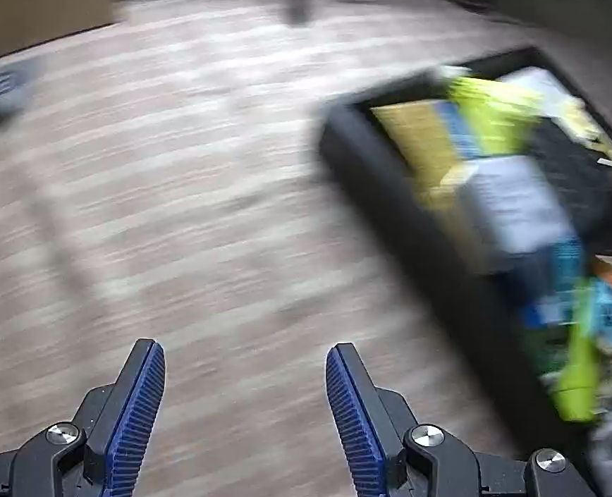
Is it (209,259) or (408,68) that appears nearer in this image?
(209,259)

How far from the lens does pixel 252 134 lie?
1.048 feet

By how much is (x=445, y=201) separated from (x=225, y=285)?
0.153m

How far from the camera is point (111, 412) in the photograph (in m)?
0.077

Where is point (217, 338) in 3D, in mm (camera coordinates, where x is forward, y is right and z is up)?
(245, -50, -53)

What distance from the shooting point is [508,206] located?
25.6cm

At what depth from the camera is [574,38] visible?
0.603 meters

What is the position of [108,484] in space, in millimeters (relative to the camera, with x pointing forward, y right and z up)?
(61, -32, -41)

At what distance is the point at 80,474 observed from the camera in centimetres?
6.2

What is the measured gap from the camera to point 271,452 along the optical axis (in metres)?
0.223

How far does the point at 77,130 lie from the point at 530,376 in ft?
1.169

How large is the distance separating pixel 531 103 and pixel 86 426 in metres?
0.361

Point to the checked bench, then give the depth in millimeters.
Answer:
(101,249), 251 millimeters

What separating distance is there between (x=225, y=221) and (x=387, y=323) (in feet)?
0.409

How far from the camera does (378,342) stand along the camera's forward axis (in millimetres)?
268

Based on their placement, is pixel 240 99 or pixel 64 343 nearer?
pixel 64 343

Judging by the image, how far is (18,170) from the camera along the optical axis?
0.850 ft

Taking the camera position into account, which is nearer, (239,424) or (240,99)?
(239,424)
